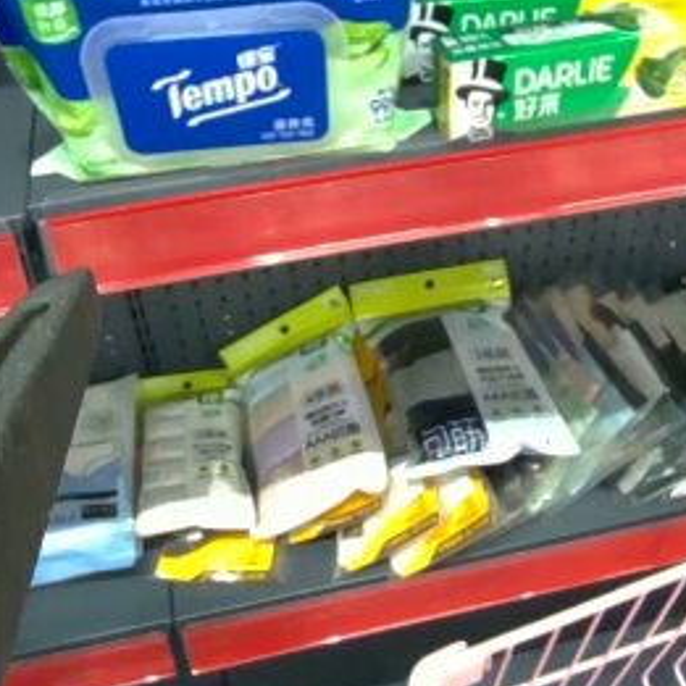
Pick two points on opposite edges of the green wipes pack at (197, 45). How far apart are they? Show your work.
True size ≈ 17.8 cm
Opposite edges: (8, 62), (403, 27)
Size in the image = √((403 − 8)² + (62 − 27)²) = 397 px
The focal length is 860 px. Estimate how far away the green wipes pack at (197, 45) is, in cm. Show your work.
Depth = focal length × true size / size in the image = 860 × 17.8 / 397 = 38.6 cm
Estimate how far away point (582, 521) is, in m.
0.903
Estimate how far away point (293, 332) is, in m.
0.846
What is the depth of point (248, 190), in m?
0.424
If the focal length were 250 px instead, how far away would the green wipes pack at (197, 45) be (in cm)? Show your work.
Depth = focal length × true size / size in the image = 250 × 17.8 / 397 = 11.2 cm
